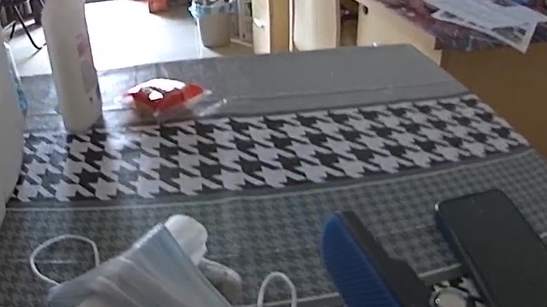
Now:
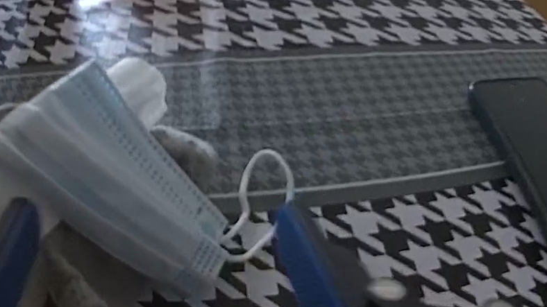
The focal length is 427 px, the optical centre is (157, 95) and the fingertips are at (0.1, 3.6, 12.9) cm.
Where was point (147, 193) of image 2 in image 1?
out of view
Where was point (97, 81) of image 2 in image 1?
[166, 240]
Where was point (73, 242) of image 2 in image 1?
out of view
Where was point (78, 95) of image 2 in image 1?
[155, 251]
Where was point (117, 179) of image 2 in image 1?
[185, 304]
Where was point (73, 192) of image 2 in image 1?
out of view
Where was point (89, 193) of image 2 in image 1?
out of view
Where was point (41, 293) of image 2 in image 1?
out of view
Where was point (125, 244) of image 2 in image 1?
out of view
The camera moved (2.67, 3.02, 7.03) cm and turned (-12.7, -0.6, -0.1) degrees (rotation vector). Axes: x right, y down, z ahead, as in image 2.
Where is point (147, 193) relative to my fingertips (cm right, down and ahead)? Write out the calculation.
Match in image 1: out of view, so can't triangulate
Depth by eye ≈ 13.2 cm
Right of the camera = (x − centre x) × depth / focal length = (147 − 157) × 13.2 / 427 = -0.3 cm
Down from the camera = (y − centre y) × depth / focal length = (193 − 95) × 13.2 / 427 = 3.0 cm
From the fingertips = (right, down, depth) − fingertips = (-0.3, 3.0, 13.2) − (0.1, 3.6, 12.9) = (-0.4, -0.6, 0.3) cm
Between the fingers? yes
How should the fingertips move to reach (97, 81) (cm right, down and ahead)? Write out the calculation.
Match in image 1: (166, 240)
Lens distortion: small
Without the rotation = (166, 240) rotated by (12.7, 0.6, 0.1) degrees = (170, 140)
Parallax in x = 170 − 97 = 73 px
Pixels from centre = 170 − 157 = 13 px
Depth = (focal length × move right − pixels from centre × move ahead) / parallax = (427 × 2.67 − 13 × 7.03) / 73 = (1140.09 − 91.39) / 73 = 1048.7 / 73 = 14.4 cm
Right of the camera = (x − centre x) × depth / focal length = (97 − 157) × 14.4 / 427 = -2.0 cm
Down from the camera = (y − centre y) × depth / focal length = (81 − 95) × 14.4 / 427 = -0.5 cm
From the fingertips = (right, down, depth) − fingertips = (-2.0, -0.5, 14.4) − (0.1, 3.6, 12.9) = (-2.1, -4.1, 1.5) cm
Between the fingers? no
